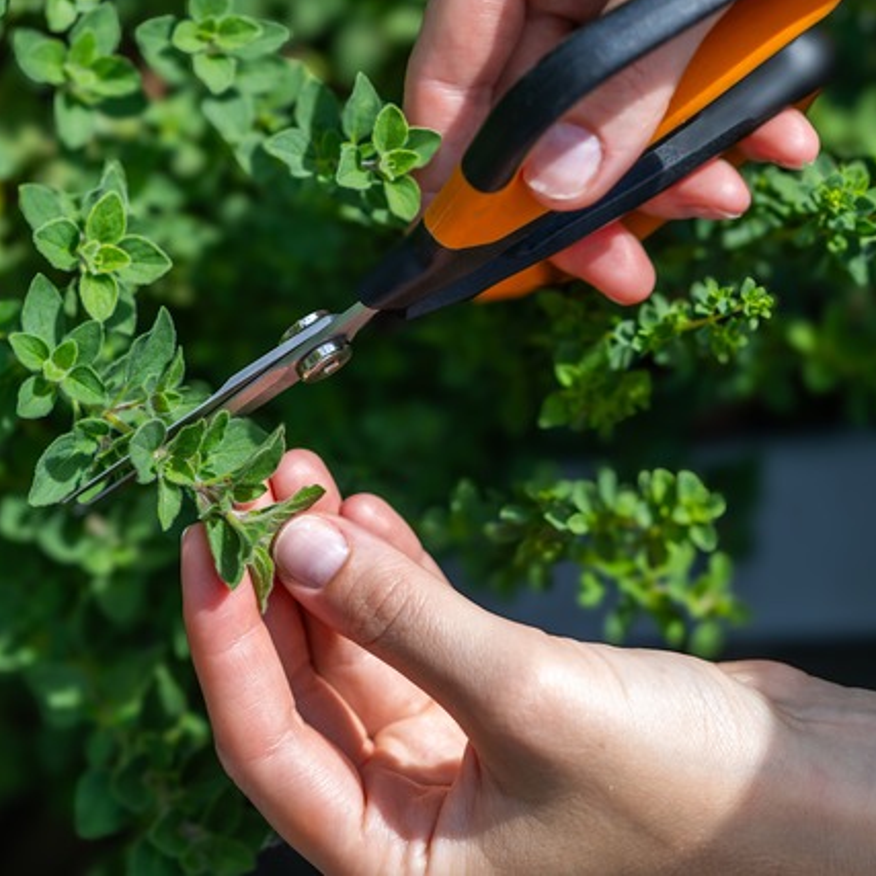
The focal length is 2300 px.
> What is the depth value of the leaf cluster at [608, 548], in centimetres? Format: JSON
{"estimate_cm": 46.1}
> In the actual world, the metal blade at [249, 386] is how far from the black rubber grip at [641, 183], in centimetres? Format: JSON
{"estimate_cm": 8.3}
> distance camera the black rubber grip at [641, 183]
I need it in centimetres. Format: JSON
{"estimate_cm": 43.2}
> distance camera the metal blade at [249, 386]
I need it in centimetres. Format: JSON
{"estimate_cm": 43.9}
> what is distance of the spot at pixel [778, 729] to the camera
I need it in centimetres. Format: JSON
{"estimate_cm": 42.7}
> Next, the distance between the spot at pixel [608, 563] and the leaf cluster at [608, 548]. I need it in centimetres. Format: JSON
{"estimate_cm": 0.6}
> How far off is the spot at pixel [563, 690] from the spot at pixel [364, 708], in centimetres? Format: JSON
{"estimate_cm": 6.7}
